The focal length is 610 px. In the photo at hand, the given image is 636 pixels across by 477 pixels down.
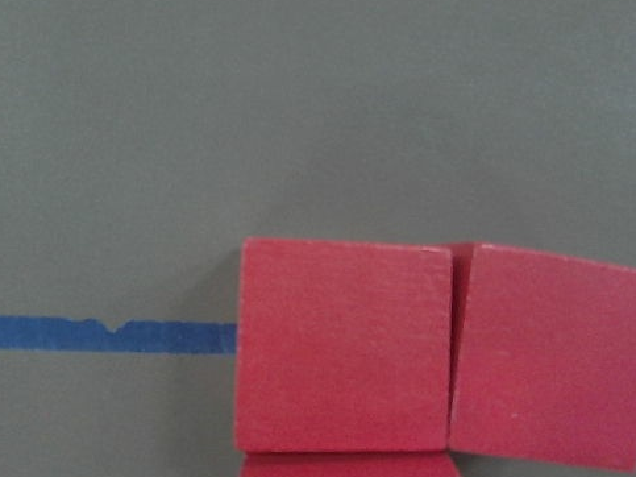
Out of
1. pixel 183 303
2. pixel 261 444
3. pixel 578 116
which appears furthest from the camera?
pixel 578 116

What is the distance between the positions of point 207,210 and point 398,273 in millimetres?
72

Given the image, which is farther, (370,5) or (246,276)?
(370,5)

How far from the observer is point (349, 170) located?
7.76 inches

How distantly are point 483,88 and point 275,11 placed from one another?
0.238 ft

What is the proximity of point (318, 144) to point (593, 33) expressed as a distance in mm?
103

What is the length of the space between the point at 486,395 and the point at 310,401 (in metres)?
0.043

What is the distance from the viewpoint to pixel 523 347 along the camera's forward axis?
0.493ft

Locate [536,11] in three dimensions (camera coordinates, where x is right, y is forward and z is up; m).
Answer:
(0.073, 0.208, 0.076)

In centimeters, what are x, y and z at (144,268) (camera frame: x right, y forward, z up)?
(-5.3, 18.6, -0.9)

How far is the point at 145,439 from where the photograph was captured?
184 mm

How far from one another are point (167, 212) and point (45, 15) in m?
0.071

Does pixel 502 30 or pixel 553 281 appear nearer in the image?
pixel 553 281

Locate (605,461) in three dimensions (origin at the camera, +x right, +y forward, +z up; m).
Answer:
(0.071, 0.152, -0.055)

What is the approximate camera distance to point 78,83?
7.31 inches

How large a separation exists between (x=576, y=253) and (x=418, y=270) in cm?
8.7

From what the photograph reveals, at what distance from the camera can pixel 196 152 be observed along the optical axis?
19.0 cm

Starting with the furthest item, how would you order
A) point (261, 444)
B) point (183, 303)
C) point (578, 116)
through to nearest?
point (578, 116)
point (183, 303)
point (261, 444)

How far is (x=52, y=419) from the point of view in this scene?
0.180 meters

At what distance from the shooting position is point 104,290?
0.604 ft

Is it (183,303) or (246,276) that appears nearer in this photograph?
(246,276)

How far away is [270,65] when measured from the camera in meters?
0.195

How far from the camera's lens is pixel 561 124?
20.8 centimetres
